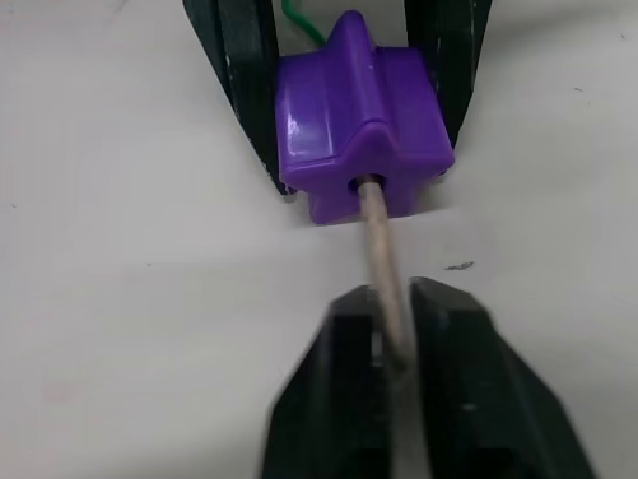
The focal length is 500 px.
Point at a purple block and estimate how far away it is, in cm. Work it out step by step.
Pixel: (355, 102)
Opposite edges: (277, 123), (438, 107)
Apparent size = √((438 − 277)² + (123 − 107)²) = 162 px
Real size ≈ 3.2 cm
Distance = focal length × real size ÷ apparent size = 500 × 3.2 ÷ 162 = 9.9 cm
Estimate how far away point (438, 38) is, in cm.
9.8
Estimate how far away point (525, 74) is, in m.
0.13
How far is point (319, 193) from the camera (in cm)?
9.9
